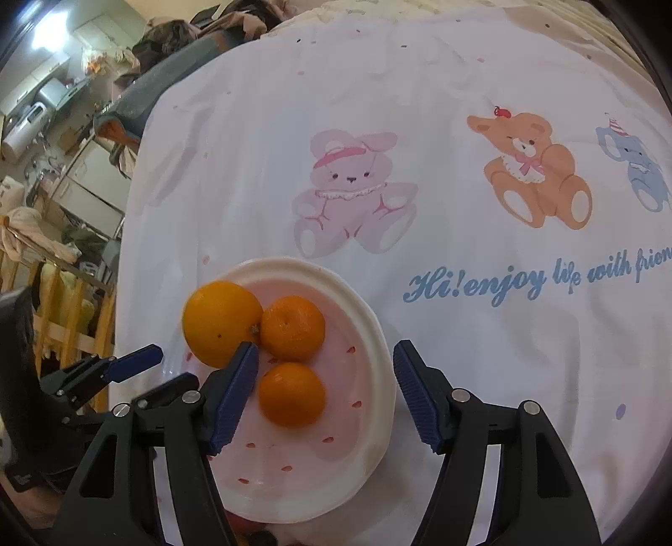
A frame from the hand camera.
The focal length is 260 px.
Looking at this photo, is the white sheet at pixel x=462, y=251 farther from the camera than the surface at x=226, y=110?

no

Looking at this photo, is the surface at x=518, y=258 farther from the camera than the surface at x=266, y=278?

no

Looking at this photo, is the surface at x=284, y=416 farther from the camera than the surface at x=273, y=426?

no

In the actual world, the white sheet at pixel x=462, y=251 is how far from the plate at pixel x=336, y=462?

157 mm or so.

